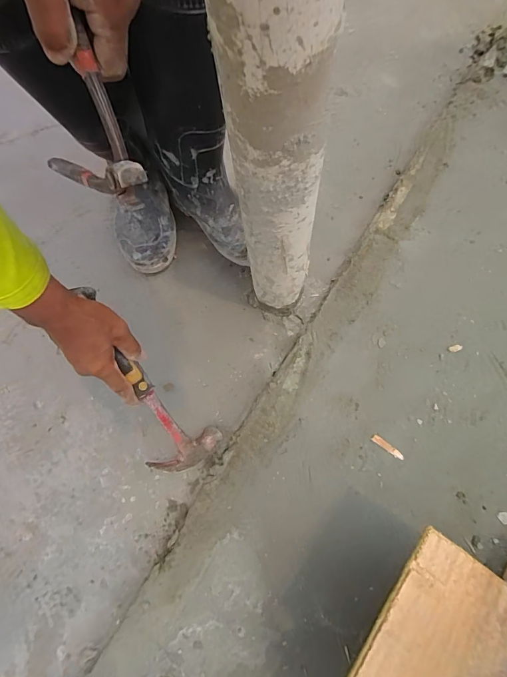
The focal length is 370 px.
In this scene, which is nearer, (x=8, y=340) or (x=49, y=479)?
(x=49, y=479)

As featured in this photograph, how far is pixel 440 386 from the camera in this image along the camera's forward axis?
0.54 metres

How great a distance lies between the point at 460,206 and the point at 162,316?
0.52 metres

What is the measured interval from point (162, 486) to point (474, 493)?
1.401ft

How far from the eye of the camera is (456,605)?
1.170 feet

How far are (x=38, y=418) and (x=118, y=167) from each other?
0.44 m

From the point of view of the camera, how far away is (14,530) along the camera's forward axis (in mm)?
523

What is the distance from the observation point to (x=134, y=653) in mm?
463

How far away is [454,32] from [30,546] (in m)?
1.21

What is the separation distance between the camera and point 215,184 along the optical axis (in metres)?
0.55

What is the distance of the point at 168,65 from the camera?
418mm

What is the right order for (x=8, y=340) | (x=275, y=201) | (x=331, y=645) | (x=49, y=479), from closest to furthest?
1. (x=275, y=201)
2. (x=331, y=645)
3. (x=49, y=479)
4. (x=8, y=340)

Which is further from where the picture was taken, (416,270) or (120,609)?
(416,270)

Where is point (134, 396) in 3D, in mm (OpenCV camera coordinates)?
(-148, 72, 465)

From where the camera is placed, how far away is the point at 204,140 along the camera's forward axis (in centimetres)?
48.5

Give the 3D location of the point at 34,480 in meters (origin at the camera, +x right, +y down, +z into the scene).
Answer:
(-0.316, 0.205, 0.543)

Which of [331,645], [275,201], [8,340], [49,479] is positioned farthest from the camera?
[8,340]

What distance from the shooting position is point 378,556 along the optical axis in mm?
485

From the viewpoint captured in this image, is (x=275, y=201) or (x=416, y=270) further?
(x=416, y=270)

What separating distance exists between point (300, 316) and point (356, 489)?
26.2 centimetres

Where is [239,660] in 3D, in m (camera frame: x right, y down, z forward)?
(-0.017, 0.396, 0.461)

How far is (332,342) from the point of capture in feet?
1.83

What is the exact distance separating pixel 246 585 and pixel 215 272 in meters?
0.46
